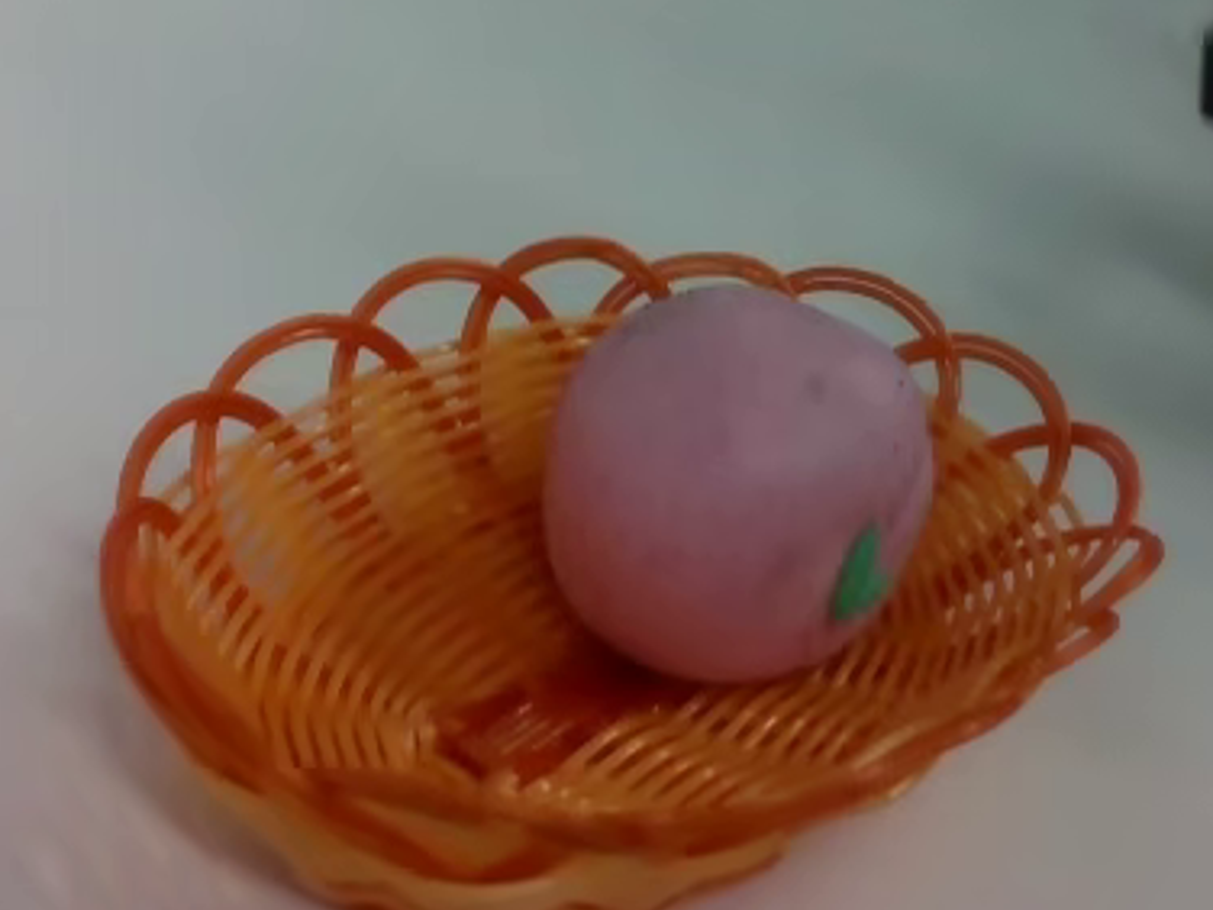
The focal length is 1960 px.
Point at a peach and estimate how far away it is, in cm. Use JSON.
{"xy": [733, 479], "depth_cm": 27.7}
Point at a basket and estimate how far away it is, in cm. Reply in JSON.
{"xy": [314, 714], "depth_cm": 27.3}
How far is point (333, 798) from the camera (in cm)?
21.8
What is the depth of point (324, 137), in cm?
45.6
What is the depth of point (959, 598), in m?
0.32
